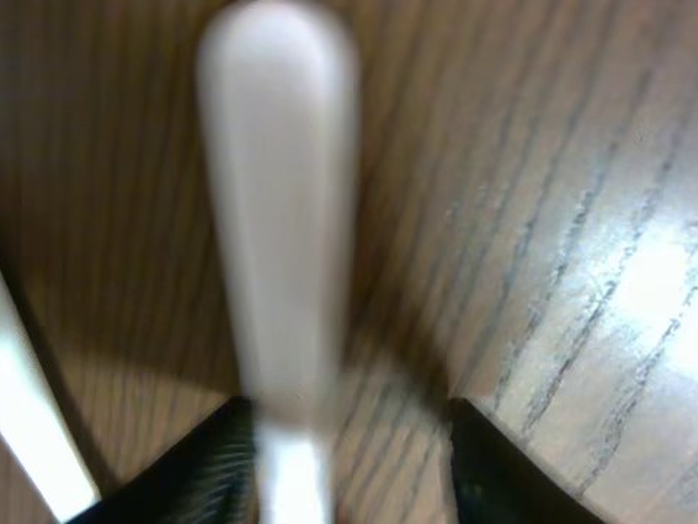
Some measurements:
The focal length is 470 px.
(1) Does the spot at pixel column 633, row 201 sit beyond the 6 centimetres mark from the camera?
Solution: yes
